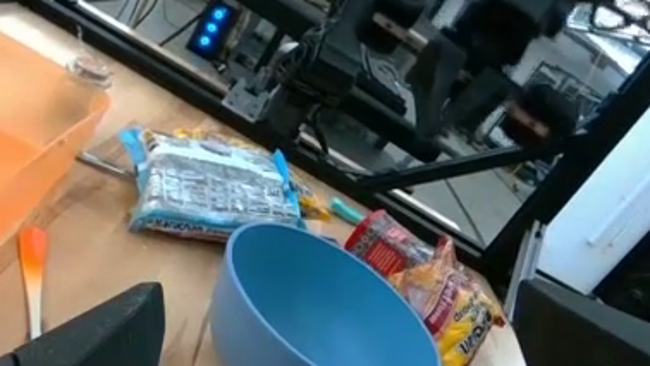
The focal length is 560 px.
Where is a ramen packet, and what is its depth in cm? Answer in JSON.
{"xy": [456, 306], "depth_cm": 50.0}
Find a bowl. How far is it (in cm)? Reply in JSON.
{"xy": [324, 341], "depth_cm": 39.5}
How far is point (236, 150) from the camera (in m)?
0.51
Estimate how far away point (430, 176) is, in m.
0.78
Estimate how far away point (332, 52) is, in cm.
68.4
